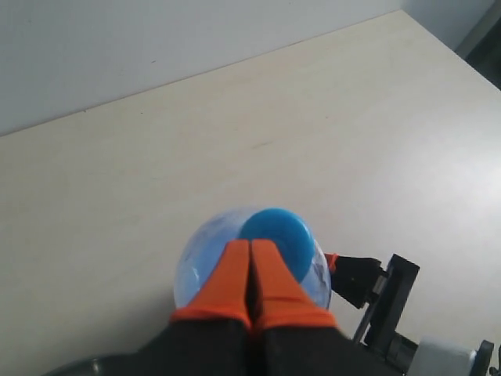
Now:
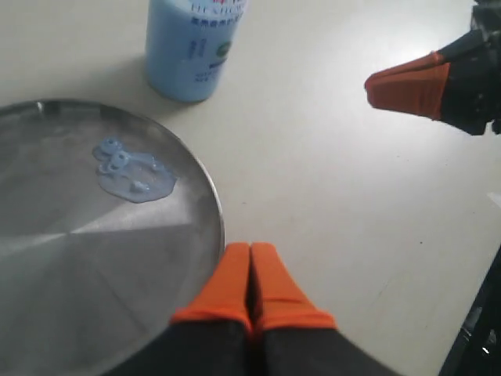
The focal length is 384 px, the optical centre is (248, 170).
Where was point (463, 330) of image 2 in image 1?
out of view
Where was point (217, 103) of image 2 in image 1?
hidden
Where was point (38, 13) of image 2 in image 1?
[119, 185]
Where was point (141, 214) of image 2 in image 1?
out of view
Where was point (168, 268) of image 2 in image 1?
out of view
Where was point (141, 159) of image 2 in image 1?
out of view
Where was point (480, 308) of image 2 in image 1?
out of view
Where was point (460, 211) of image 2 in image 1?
out of view
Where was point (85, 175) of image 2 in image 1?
out of view
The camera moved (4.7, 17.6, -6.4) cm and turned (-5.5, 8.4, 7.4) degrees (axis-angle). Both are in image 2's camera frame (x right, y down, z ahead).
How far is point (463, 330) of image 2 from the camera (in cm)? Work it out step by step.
Same point in image 1: out of view, so can't triangulate
Depth by eye ≈ 39.9 cm
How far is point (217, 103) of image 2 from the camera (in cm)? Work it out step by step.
Same point in image 1: hidden, so can't triangulate
Depth by eye ≈ 44.7 cm
